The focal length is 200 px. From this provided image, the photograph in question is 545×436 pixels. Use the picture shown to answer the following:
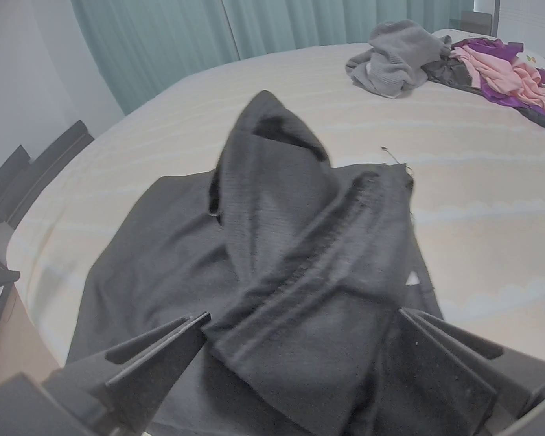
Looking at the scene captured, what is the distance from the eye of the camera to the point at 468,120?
0.19 meters

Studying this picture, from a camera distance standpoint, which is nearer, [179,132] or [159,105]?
[179,132]

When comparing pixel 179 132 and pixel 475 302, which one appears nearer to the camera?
pixel 475 302

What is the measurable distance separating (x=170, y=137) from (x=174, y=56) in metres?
1.66

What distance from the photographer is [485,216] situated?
0.11 metres

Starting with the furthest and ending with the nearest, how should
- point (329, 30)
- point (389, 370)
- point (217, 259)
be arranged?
point (329, 30)
point (217, 259)
point (389, 370)

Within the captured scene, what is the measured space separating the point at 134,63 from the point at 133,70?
0.08 m

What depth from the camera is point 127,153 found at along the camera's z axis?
409mm

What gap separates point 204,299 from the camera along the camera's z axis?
0.12m

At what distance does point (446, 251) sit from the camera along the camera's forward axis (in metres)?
0.11

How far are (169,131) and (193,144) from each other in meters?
0.15

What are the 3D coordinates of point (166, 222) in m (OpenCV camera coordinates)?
(-0.095, 0.004, 0.174)

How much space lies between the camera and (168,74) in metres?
1.50

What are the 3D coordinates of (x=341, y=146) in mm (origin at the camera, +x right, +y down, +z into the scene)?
(76, -79, 211)

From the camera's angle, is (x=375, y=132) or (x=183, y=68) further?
(x=183, y=68)

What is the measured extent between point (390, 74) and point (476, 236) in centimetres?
28.4

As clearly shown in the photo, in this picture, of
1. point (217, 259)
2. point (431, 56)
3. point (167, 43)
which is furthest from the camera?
point (167, 43)

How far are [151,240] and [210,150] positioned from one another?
167 mm

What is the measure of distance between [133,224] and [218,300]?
144 millimetres

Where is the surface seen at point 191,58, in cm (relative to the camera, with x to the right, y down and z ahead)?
(-69.7, -128.2, 136.0)

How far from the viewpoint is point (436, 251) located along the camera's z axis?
11.3 centimetres

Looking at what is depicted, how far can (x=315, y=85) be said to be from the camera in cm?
37.6

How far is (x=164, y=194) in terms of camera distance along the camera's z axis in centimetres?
20.6
